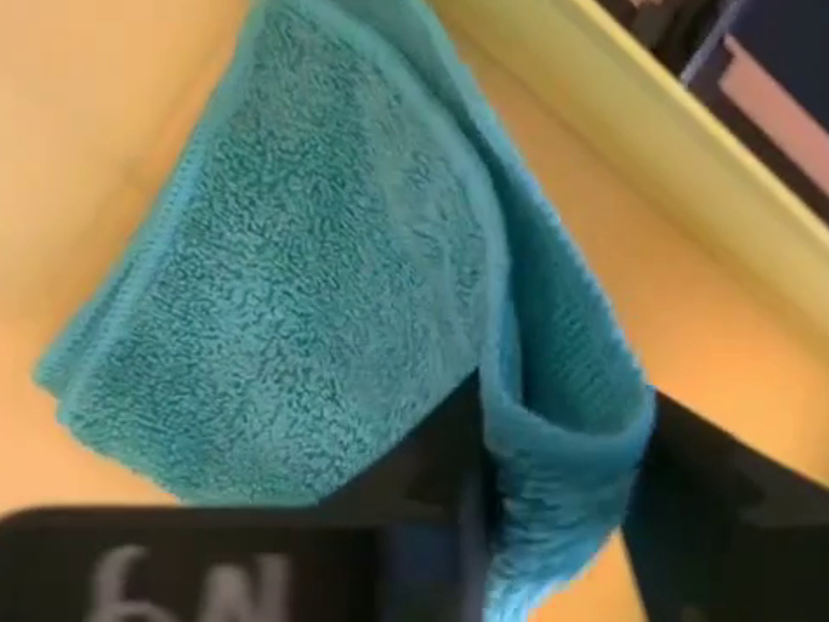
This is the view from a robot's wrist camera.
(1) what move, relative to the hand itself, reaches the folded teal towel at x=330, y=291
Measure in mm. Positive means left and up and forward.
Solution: +52, +7, +47
